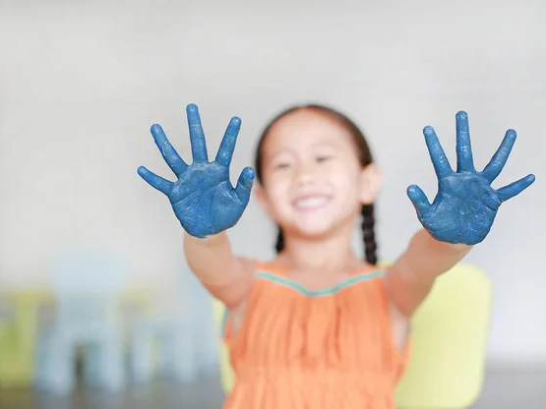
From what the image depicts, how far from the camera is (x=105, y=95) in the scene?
12.8 feet

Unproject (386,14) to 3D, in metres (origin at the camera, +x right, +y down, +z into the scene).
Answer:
(0.62, -1.05, 3.94)

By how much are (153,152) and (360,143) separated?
9.26 ft

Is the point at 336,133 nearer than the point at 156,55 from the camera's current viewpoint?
Yes

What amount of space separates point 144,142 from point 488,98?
186 centimetres

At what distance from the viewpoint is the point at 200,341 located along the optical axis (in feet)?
11.5

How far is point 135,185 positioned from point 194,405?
161 centimetres

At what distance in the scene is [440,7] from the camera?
3.90 metres

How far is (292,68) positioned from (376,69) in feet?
1.50

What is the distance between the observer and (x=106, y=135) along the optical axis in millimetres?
3866

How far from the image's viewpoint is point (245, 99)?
3855mm

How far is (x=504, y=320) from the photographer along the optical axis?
3776 millimetres

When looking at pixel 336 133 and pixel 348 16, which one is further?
pixel 348 16

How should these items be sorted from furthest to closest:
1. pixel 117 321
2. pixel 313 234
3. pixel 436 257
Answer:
1. pixel 117 321
2. pixel 313 234
3. pixel 436 257

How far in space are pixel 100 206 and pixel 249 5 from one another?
1370 millimetres

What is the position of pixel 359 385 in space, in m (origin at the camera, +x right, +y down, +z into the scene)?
(0.12, 0.25, 0.97)

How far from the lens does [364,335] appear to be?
0.99m

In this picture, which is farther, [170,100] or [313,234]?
[170,100]

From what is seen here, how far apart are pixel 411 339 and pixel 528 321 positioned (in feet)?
9.38

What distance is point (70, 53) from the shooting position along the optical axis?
3901mm

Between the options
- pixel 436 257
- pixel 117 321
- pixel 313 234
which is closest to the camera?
pixel 436 257

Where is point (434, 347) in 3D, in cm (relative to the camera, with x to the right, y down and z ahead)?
(27, 24, 118)

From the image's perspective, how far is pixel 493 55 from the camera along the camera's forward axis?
12.7ft
